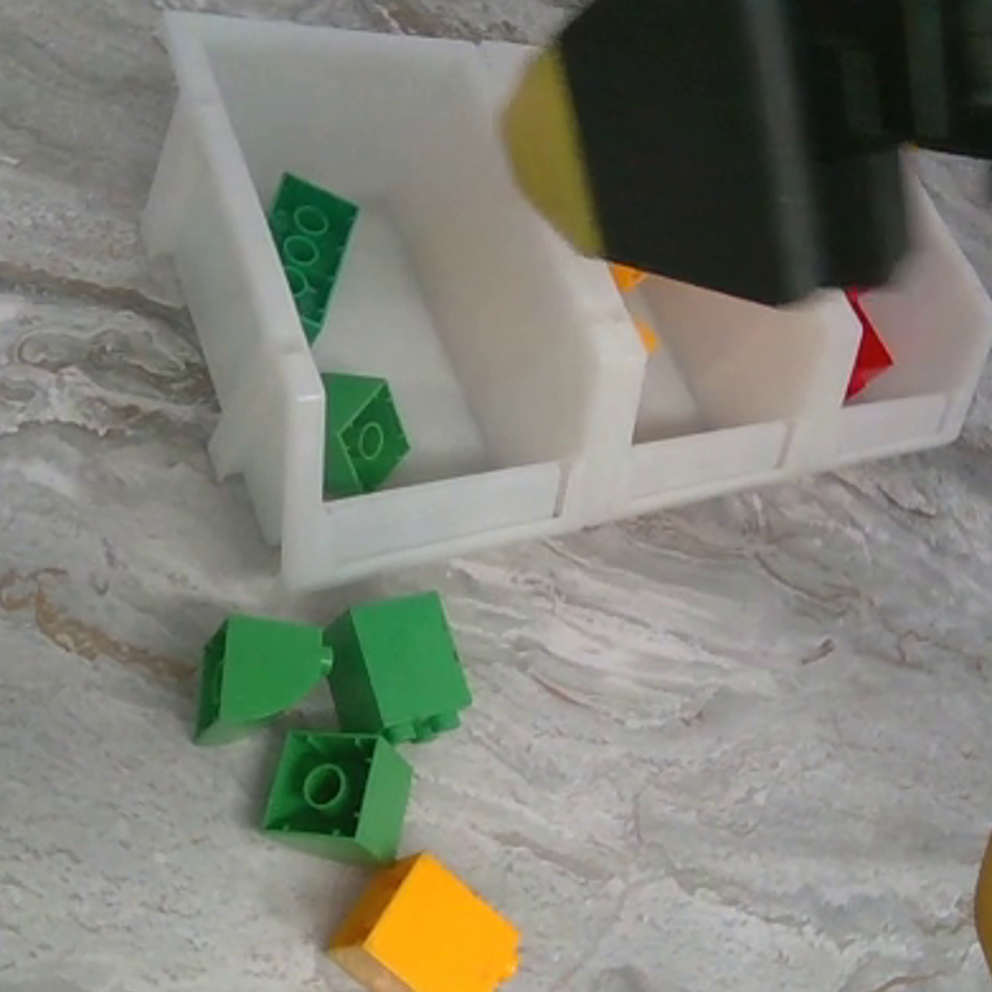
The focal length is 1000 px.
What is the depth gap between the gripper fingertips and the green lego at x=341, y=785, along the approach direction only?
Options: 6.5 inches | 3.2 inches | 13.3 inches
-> 6.5 inches
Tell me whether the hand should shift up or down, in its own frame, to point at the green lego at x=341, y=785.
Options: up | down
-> down
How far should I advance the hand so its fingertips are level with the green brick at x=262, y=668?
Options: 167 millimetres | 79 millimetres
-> 167 millimetres
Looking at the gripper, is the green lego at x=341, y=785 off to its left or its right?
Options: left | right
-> left
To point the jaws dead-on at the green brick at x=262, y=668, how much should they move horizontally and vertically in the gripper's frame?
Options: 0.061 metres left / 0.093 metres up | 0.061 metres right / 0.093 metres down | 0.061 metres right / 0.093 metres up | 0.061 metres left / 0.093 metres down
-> 0.061 metres left / 0.093 metres down
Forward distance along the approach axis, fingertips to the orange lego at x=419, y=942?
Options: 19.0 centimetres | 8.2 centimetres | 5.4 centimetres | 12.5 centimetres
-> 12.5 centimetres
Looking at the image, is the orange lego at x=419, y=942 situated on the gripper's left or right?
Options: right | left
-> left
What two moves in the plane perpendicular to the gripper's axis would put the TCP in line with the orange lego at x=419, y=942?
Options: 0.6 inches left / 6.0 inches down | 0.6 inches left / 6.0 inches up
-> 0.6 inches left / 6.0 inches down
